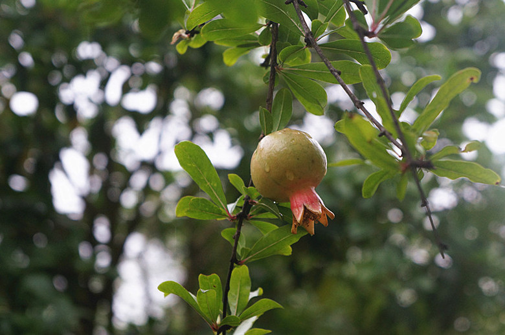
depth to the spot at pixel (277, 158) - 34.2 centimeters
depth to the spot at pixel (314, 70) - 39.2 centimeters
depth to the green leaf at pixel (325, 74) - 38.8 centimeters
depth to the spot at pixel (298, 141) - 34.5 centimeters
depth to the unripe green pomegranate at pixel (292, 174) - 34.3 centimeters
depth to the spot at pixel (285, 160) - 34.1 centimeters
